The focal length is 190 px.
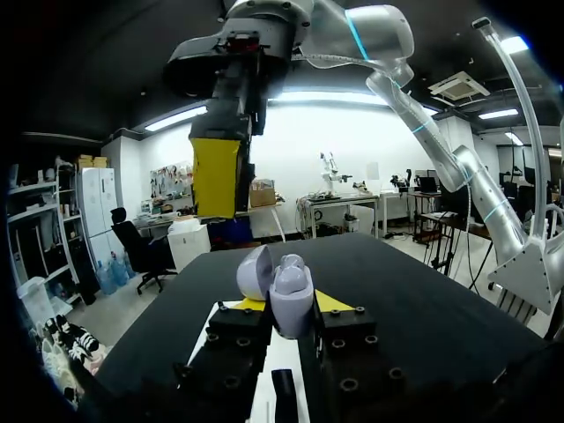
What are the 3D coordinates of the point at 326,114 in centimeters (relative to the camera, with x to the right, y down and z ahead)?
(57.5, -196.1, 294.6)

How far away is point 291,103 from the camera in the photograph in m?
2.877

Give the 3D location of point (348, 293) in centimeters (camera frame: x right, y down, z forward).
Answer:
(10.8, 14.5, 34.6)

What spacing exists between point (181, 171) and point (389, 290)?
3508 mm

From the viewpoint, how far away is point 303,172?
3065 mm

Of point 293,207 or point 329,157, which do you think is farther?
point 293,207

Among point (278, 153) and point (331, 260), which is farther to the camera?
point (278, 153)

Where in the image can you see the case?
(288, 289)

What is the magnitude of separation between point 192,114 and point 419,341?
3.563 metres

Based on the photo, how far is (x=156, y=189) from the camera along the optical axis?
283.2 cm

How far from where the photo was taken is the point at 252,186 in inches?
95.22

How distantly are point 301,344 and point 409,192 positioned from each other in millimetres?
2967

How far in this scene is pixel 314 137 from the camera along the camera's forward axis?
9.803 ft

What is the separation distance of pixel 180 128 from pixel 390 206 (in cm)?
435.1

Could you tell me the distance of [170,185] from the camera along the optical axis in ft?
9.315

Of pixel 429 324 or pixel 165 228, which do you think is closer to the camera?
pixel 429 324

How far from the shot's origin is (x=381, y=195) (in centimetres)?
263.0

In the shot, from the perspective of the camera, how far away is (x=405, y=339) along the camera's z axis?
0.193 metres
